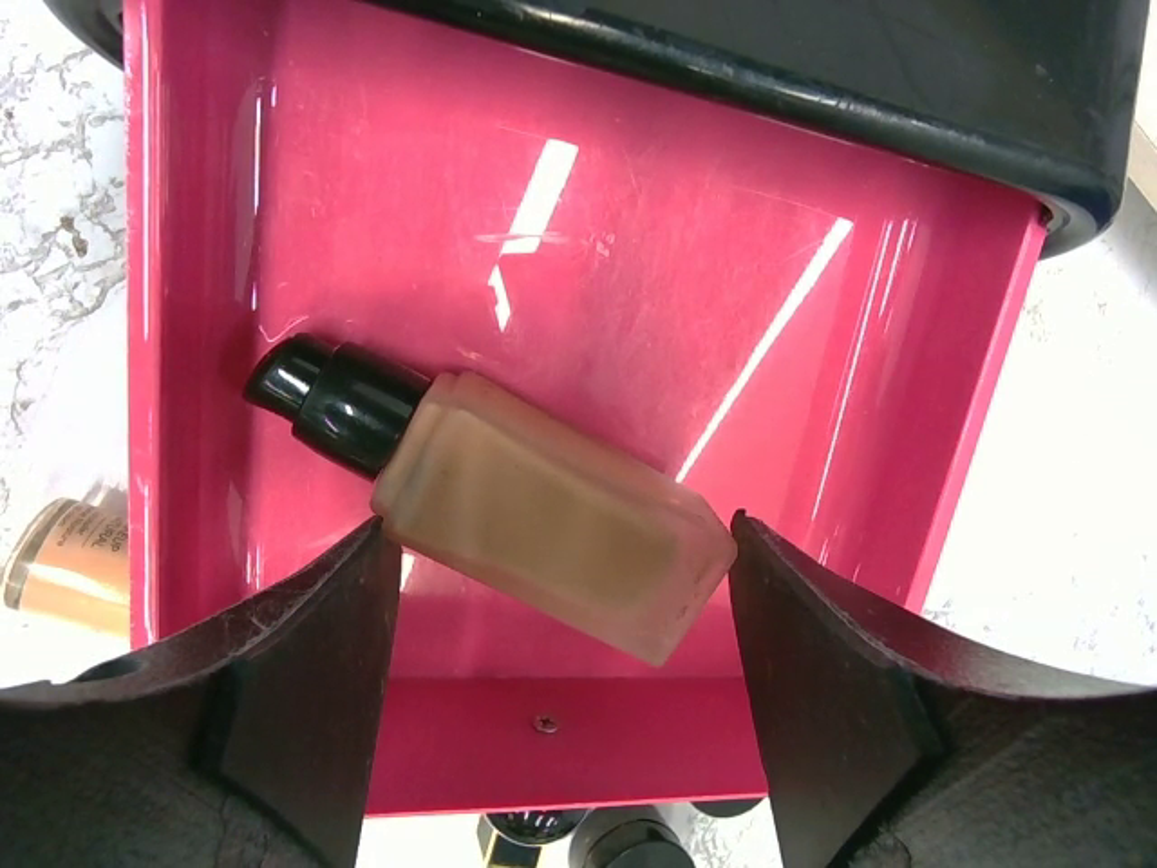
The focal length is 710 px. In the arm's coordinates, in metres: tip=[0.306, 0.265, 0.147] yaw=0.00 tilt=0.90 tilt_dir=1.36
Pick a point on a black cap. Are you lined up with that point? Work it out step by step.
Black cap: at (348, 402)
Spot straight below the gripper: (566, 534)
Gap right in the image ≈ -0.044 m
Gap up in the image ≈ 0.028 m
Image right, in the arm's axes = (cos(yaw), sin(yaw)) = (cos(0.00), sin(0.00)) = (1.000, 0.000)
Image up, in the arm's axes = (-sin(yaw), cos(yaw)) = (0.000, 1.000)
Move = gap right × image right + gap up × image up = -0.044 × (1.000, 0.000) + 0.028 × (0.000, 1.000) = (-0.044, 0.028) m
Target = tip + move = (0.306, 0.265) + (-0.044, 0.028) = (0.262, 0.293) m
Length of the move = √((-0.044)² + 0.028²) = 0.052 m
Lined up (within 0.02 m)? 0.052 ≥ 0.02, so no
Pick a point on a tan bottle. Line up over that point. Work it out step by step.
Tan bottle: at (489, 487)
Spot straight below the gripper: (566, 534)
Gap right in the image ≈ -0.018 m
Gap up in the image ≈ 0.011 m
Image right, in the arm's axes = (cos(yaw), sin(yaw)) = (cos(0.00), sin(0.00)) = (1.000, 0.000)
Image up, in the arm's axes = (-sin(yaw), cos(yaw)) = (0.000, 1.000)
Move = gap right × image right + gap up × image up = -0.018 × (1.000, 0.000) + 0.011 × (0.000, 1.000) = (-0.018, 0.011) m
Target = tip + move = (0.306, 0.265) + (-0.018, 0.011) = (0.288, 0.276) m
Length of the move = √((-0.018)² + 0.011²) = 0.021 m
Lined up already (within 0.02 m)? 0.021 ≥ 0.02, so no
